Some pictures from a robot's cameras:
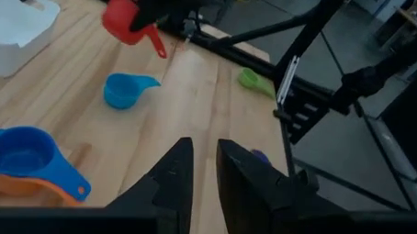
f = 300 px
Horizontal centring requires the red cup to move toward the right.
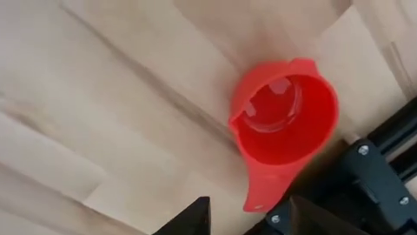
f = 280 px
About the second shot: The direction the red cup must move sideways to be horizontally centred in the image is left.
